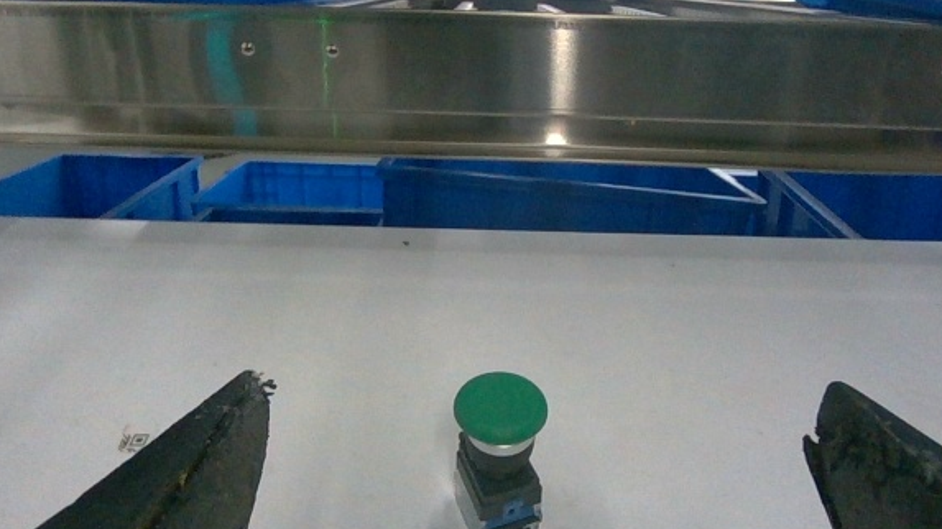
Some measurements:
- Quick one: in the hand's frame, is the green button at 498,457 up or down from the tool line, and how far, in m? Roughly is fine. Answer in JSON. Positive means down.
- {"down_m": 0.13}
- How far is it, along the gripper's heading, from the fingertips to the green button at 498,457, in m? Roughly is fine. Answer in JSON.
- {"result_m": 0.11}
